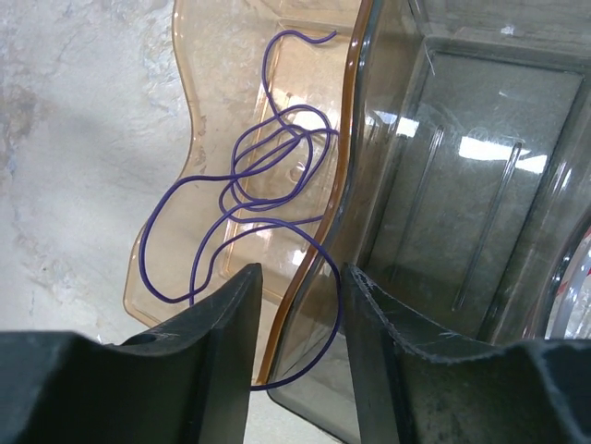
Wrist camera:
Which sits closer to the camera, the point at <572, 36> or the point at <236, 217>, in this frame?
The point at <572, 36>
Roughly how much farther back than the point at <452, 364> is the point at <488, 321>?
About 118mm
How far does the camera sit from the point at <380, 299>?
About 101mm
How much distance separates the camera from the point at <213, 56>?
About 213mm
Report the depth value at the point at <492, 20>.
About 130mm
